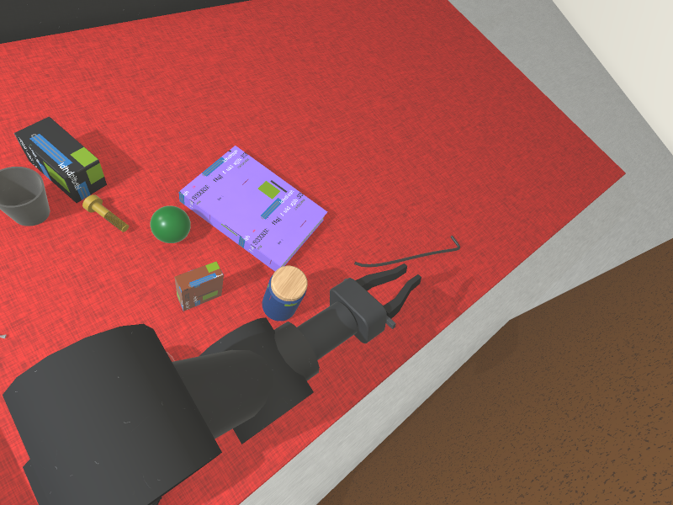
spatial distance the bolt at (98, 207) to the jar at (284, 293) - 37.2 cm
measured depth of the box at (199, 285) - 64.3 cm
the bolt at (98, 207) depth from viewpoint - 72.1 cm
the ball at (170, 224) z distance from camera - 70.1 cm
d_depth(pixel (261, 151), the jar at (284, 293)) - 25.8 cm
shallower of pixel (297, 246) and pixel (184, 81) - pixel (297, 246)
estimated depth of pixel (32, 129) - 69.8 cm
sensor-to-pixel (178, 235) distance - 71.5 cm
